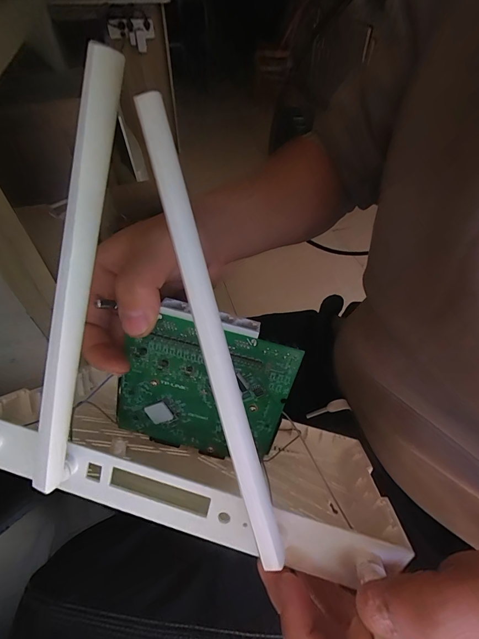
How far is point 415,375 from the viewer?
227 mm

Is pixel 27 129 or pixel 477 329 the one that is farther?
pixel 27 129

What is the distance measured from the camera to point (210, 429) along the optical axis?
0.219 meters

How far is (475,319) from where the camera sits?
0.188 m

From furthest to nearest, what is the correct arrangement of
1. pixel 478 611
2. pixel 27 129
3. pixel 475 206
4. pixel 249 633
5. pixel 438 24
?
1. pixel 27 129
2. pixel 249 633
3. pixel 438 24
4. pixel 475 206
5. pixel 478 611

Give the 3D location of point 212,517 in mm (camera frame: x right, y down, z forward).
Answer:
(-15, 109, 179)

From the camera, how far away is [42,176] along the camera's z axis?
1014 millimetres

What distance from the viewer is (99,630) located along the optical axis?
0.757 feet

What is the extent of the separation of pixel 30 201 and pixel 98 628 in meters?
1.179

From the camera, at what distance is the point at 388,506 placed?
198mm

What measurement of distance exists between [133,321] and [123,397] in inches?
2.72

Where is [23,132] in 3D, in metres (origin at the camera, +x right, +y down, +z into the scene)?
(-0.539, -0.468, 0.814)

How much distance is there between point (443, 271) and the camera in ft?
0.659

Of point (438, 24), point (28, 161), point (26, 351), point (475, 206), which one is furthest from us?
point (28, 161)

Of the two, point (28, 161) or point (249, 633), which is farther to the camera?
point (28, 161)

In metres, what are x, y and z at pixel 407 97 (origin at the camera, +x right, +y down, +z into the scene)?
(0.119, -0.157, 0.231)

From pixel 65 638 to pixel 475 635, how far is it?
26.3 cm

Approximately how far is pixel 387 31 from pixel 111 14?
126.2 cm

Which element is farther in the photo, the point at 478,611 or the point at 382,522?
the point at 382,522

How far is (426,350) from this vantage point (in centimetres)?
21.6

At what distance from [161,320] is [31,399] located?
0.427 feet

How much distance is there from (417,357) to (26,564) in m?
0.476

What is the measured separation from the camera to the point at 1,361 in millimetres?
639
